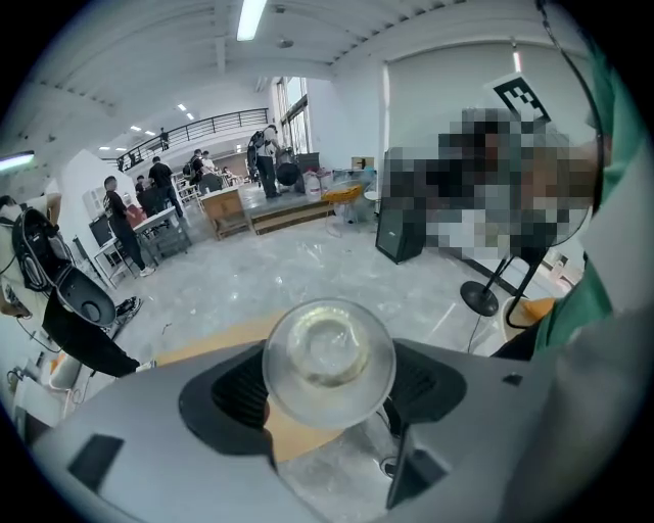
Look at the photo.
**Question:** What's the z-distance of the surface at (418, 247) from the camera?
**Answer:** approx. 162.3 cm

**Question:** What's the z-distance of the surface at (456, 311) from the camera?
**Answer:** approx. 106.4 cm

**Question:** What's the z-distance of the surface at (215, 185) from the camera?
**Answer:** approx. 224.4 cm

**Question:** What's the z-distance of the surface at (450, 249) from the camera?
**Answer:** approx. 170.9 cm

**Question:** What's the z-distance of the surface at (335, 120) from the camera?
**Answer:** approx. 257.3 cm

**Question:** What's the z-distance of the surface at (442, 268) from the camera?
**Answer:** approx. 151.6 cm

